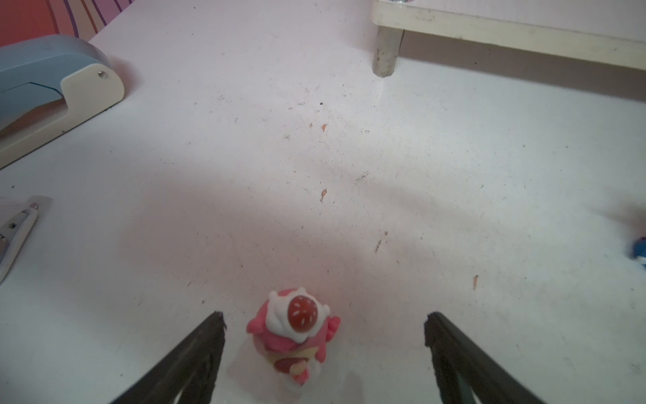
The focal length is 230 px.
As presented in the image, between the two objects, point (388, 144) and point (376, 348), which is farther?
point (388, 144)

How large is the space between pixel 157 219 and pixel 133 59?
0.19m

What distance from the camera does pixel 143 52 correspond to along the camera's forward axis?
253 mm

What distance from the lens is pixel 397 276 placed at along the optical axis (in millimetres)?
158

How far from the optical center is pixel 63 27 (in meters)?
0.28

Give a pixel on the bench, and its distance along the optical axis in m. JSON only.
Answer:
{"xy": [525, 34], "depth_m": 0.157}

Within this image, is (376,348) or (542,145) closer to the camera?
(376,348)

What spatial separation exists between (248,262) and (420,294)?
122 millimetres

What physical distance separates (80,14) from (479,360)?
19.85 inches

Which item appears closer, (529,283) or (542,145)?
(529,283)

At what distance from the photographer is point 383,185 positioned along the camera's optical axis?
0.18 m

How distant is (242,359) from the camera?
0.14 meters

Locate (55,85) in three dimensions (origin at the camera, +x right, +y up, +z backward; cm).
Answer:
(-22.4, 8.8, -18.8)

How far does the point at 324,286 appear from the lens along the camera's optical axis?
15.6cm

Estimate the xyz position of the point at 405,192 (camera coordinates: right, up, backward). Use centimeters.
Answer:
(6.5, 0.4, -18.1)

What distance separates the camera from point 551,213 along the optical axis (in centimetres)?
17.2

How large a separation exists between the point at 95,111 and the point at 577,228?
0.42m

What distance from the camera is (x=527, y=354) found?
0.457 feet
